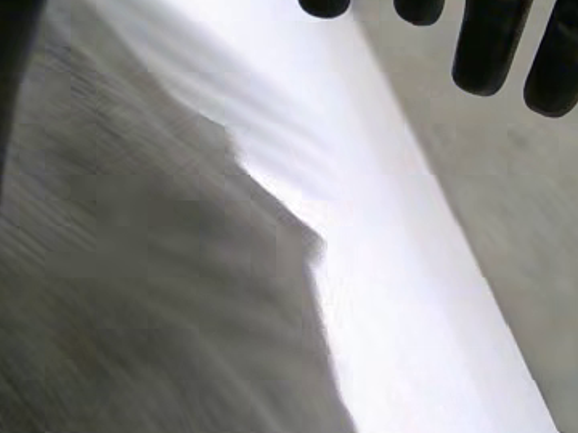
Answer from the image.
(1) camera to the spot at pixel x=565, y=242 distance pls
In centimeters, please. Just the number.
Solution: 62.1
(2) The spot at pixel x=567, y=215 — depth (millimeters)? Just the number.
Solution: 627
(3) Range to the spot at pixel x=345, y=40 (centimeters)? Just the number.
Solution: 76.9
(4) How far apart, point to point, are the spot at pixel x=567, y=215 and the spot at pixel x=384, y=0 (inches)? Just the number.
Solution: 15.5
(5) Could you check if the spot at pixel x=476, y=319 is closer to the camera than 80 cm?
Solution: Yep.
